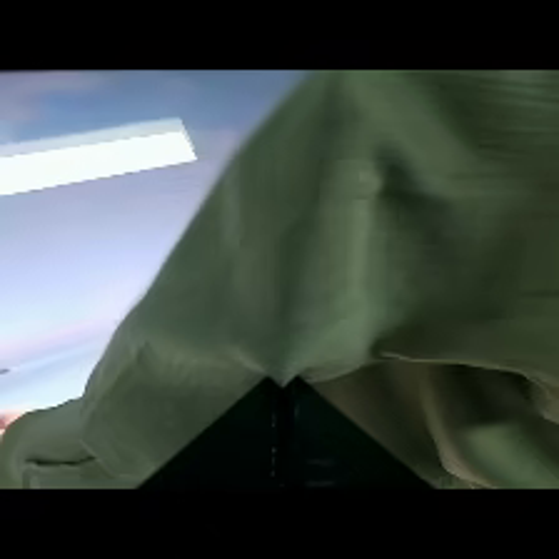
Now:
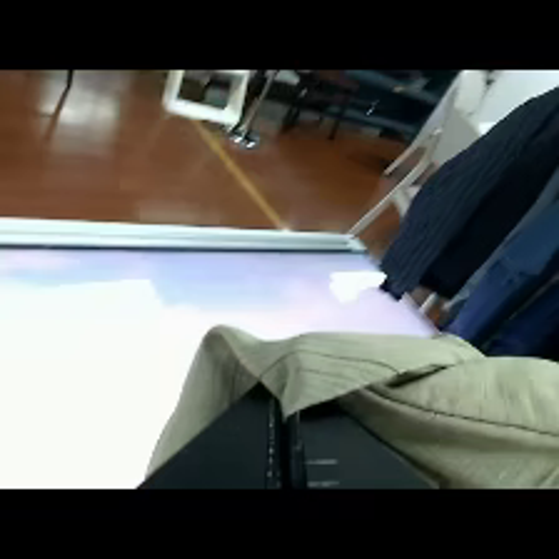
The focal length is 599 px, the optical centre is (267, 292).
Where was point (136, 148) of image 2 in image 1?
out of view
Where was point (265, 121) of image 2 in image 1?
out of view
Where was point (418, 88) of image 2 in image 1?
out of view
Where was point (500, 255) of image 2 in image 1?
out of view
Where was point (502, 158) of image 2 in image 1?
out of view
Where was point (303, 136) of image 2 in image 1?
out of view
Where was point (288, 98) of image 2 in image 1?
out of view
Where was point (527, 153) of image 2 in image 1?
out of view
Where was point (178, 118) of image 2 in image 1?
out of view
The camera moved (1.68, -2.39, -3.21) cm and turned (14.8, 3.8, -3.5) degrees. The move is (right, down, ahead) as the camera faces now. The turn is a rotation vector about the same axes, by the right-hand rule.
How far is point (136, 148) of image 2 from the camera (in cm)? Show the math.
Match in image 1: out of view, so can't triangulate
Estimated depth ≈ 308.4 cm
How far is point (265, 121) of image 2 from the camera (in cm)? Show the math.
Match in image 1: out of view, so can't triangulate
Estimated depth ≈ 428.9 cm
